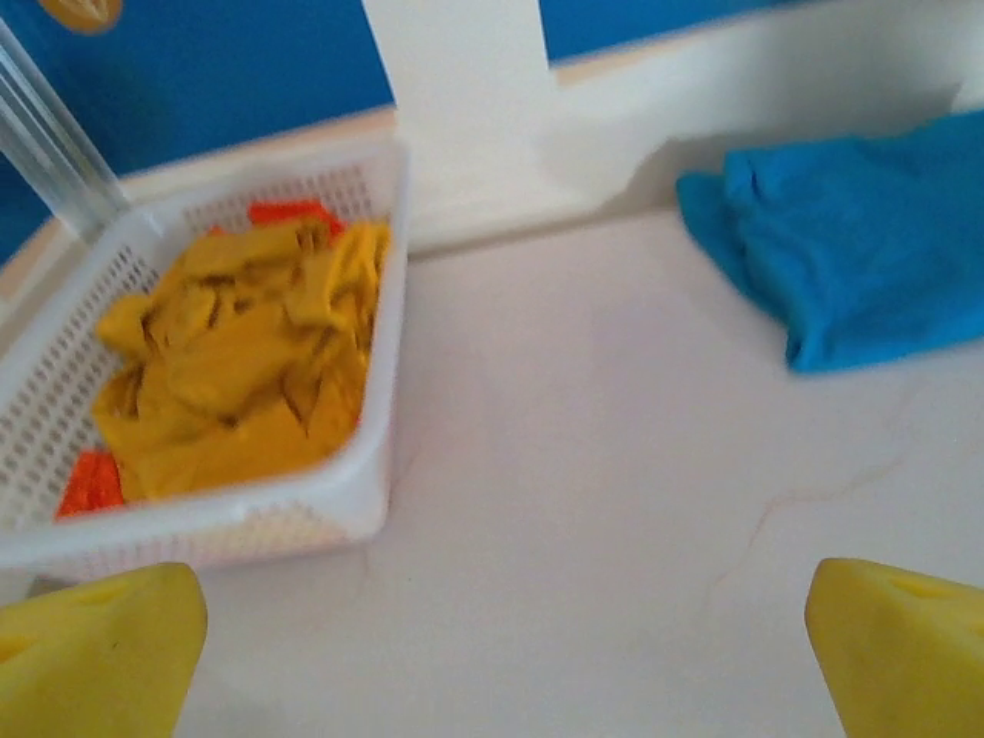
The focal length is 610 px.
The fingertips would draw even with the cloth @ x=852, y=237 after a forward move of 330mm.
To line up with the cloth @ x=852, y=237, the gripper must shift right.
